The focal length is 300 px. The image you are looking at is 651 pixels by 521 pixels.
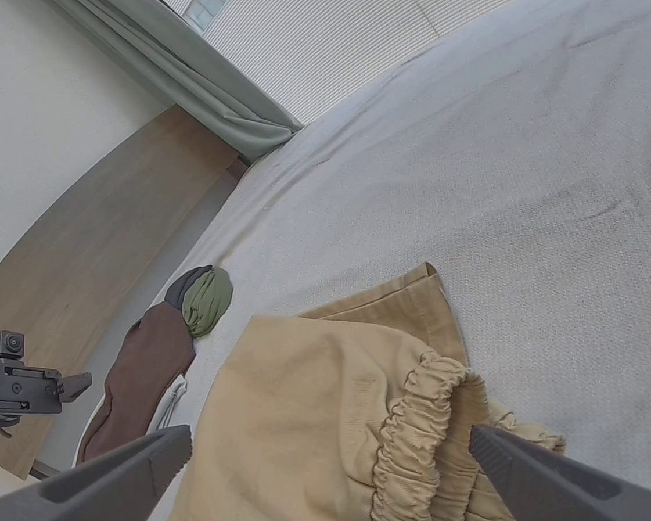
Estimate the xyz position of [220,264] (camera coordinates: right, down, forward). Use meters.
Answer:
(-0.228, 0.007, 0.632)

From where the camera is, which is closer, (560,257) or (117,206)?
(560,257)

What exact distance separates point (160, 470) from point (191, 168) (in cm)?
130.6

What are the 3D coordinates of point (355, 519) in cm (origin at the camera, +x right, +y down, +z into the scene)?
(1.4, 12.2, 11.3)

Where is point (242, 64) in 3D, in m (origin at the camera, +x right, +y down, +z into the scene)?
(-0.345, -0.821, 1.114)

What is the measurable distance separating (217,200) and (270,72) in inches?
22.71

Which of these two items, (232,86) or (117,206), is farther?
(232,86)

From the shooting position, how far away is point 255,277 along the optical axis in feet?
1.450

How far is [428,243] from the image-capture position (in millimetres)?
235

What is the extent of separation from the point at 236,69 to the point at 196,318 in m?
1.044

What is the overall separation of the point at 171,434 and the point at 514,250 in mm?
202

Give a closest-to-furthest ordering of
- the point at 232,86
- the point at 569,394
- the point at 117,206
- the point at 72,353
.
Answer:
the point at 569,394, the point at 72,353, the point at 117,206, the point at 232,86

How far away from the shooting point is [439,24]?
0.884 m

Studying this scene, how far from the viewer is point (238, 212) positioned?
32.86 inches

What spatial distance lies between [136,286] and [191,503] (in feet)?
3.062

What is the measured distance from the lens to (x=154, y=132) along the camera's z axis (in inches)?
43.35

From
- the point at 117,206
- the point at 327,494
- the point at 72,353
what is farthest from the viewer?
the point at 117,206

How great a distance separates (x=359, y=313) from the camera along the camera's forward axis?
0.215m

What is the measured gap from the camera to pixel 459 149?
0.295 meters

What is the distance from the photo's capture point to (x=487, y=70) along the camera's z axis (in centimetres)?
38.7

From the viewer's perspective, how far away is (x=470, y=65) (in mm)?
447

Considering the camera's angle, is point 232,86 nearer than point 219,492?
No

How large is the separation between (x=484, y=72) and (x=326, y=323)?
1.486 ft
